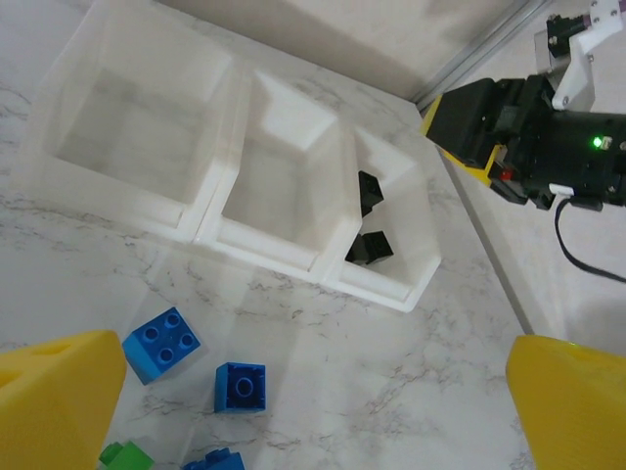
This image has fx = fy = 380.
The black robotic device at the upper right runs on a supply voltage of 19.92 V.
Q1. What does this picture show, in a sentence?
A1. It shows a robot's view of colorful toy bricks and white bins on a marble-patterned table, with another robotic device nearby.

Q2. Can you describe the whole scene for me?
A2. A row of white open bins sits on a marble-patterned surface, with some black blocks in the bin on the right. Blue bricks and a green one lie in front of the bins. Yellow gripper fingers show at the lower corners, and a black and yellow robotic device reaches in from the upper right.

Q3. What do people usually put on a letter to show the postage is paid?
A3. A stamp

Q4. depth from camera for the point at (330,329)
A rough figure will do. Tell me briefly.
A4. Close to 15 in.

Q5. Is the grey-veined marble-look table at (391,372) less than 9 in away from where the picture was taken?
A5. no

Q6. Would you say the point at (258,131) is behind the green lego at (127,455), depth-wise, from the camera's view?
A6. yes

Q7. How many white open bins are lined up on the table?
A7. Three

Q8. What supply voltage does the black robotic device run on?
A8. 19.92 V

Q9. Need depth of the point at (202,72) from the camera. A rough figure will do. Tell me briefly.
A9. 14 in or so.

